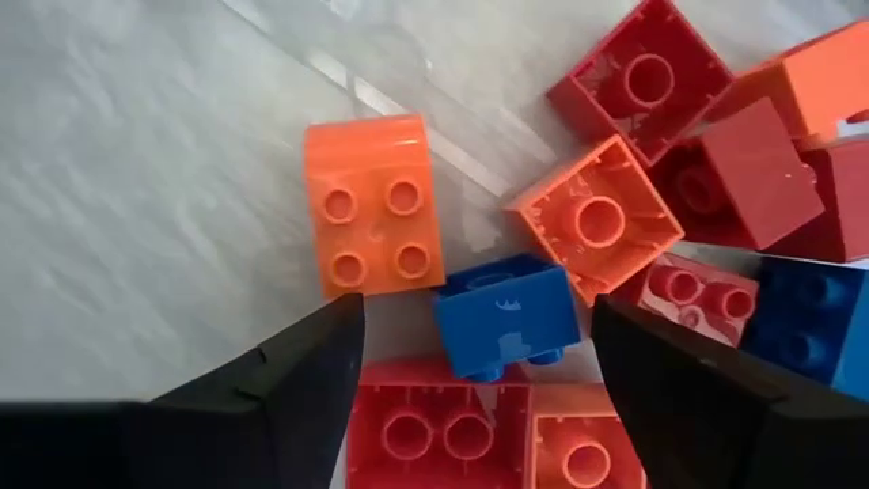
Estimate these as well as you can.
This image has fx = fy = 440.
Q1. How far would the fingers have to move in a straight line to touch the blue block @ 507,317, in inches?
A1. 0.3 in

